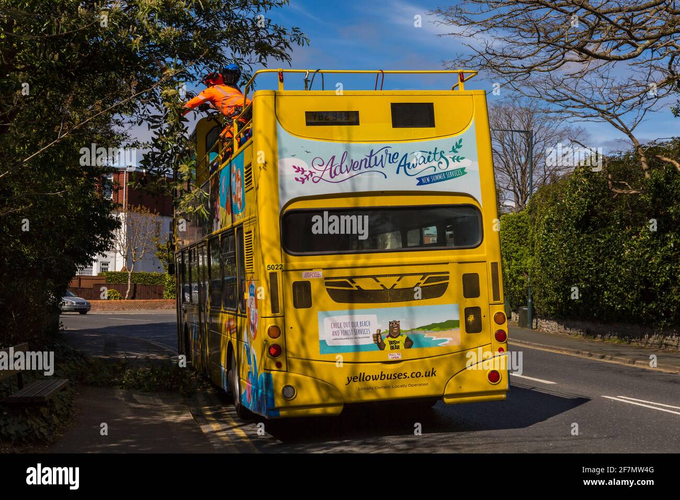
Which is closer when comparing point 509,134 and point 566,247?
point 566,247

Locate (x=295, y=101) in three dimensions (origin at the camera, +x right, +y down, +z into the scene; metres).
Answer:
(-0.51, -1.71, 8.68)

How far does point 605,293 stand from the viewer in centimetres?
2152

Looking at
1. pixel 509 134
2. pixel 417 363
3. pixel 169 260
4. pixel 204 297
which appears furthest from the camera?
pixel 509 134

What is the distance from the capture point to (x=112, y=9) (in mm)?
9797

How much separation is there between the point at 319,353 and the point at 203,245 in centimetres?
507

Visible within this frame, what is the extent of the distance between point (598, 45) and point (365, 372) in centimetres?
967

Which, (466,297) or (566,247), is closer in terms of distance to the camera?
(466,297)

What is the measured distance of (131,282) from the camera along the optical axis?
55469 mm

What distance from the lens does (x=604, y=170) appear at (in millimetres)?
23047

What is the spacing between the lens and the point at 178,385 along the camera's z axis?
44.0 ft

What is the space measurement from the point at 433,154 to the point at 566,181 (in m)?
18.1

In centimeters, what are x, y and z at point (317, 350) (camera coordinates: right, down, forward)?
(-25, 113, 844)

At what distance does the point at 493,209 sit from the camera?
29.7ft

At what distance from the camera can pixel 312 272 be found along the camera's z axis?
852 cm

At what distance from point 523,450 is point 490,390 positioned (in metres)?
1.11

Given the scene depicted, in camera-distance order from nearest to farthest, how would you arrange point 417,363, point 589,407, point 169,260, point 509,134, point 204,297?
point 417,363, point 589,407, point 204,297, point 169,260, point 509,134

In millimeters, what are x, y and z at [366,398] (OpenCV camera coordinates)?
(304, 1672, 8500)

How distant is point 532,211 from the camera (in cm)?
2941

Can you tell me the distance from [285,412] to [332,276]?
63.1 inches

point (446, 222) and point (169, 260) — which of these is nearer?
point (446, 222)

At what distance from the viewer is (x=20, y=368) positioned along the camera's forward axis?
866 cm

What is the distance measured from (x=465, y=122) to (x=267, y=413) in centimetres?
414
